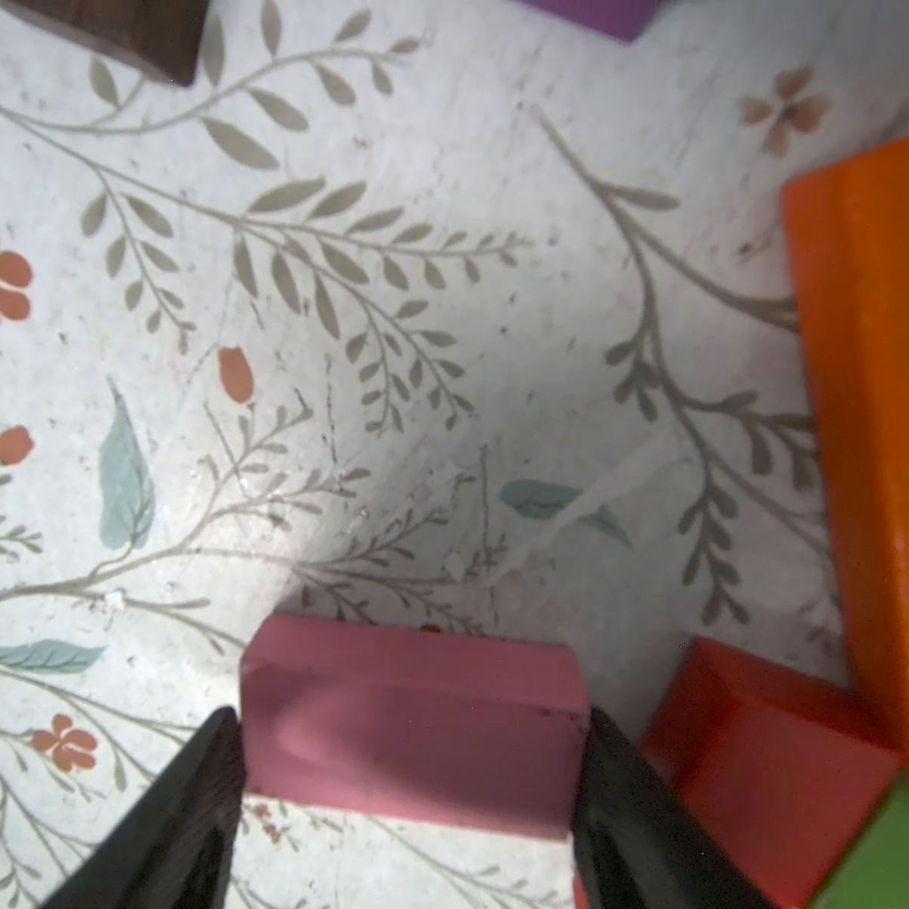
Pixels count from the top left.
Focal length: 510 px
(1) Report the longest visible dimension of the pink block at (392, 721). Reply in plain English.
Solution: The overall length of the pink block at (392, 721) works out to 2.3in.
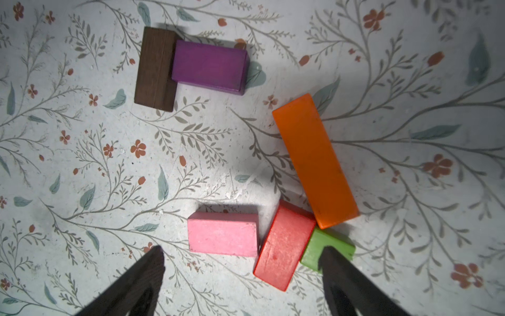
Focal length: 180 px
(2) Report the longest visible dimension of the orange bar. Reply in plain English.
Solution: The overall length of the orange bar works out to 3.5in.
